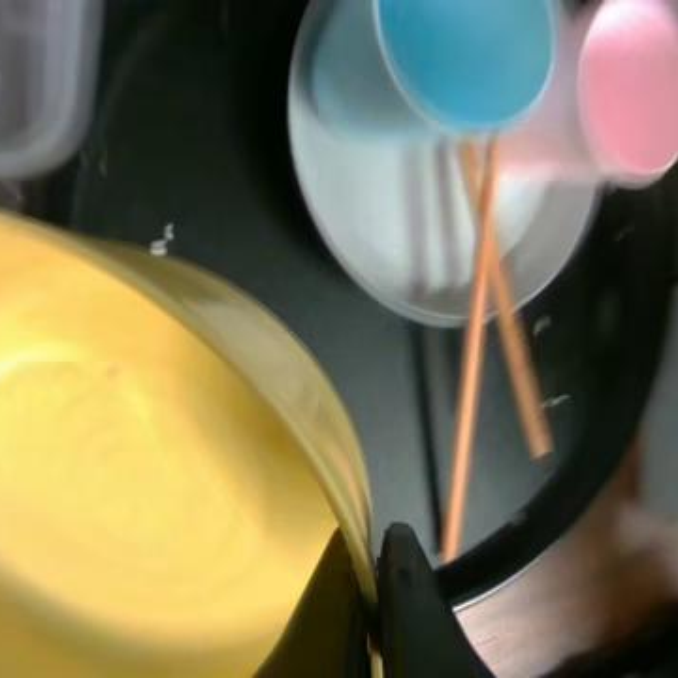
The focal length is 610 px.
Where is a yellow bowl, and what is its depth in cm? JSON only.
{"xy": [70, 471], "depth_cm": 13.5}
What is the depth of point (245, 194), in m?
0.268
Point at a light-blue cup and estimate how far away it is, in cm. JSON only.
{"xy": [430, 66], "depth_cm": 21.9}
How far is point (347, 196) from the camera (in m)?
0.290
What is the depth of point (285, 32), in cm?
26.9
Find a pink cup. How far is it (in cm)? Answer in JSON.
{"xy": [607, 130], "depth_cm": 25.8}
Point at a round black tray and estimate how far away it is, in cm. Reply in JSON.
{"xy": [179, 166], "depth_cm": 25.3}
